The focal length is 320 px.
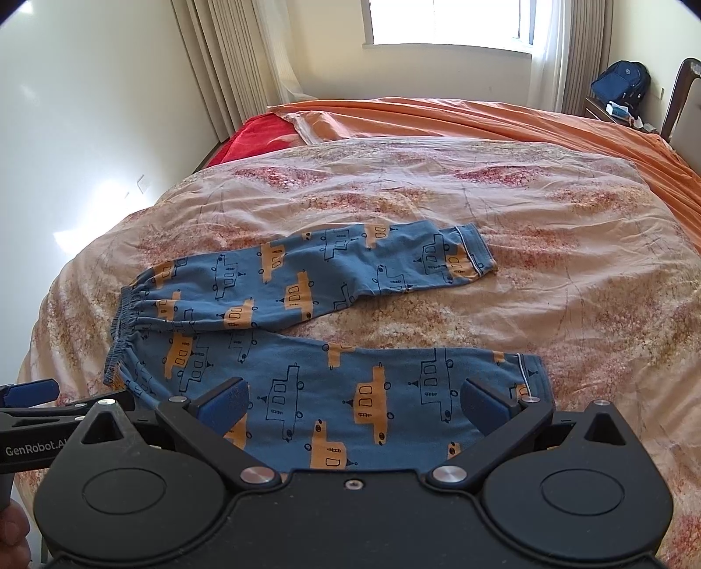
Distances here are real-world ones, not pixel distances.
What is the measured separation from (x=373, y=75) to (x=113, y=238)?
2237 millimetres

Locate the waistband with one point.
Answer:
(120, 337)

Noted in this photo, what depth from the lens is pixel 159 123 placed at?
5.438 feet

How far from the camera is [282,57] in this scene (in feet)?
6.024

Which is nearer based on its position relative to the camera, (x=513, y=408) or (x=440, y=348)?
(x=513, y=408)

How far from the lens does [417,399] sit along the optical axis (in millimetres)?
381

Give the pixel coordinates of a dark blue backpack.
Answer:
(619,83)

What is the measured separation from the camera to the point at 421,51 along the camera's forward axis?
1.841m

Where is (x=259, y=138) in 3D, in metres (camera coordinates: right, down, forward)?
(-0.376, -0.644, 1.143)

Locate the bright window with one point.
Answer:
[446, 22]

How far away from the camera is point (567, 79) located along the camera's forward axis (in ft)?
5.197

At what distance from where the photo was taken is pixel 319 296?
494 millimetres

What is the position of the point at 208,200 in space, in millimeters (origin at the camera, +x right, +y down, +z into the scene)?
(-316, -220, 635)

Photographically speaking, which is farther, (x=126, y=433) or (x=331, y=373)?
(x=331, y=373)

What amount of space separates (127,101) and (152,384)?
6.274 ft

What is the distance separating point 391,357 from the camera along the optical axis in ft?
1.361

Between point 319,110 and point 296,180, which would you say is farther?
point 319,110

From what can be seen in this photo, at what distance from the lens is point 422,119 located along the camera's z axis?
1.029 m

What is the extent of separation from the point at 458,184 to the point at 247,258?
18.22 inches

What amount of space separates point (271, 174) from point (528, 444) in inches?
31.14
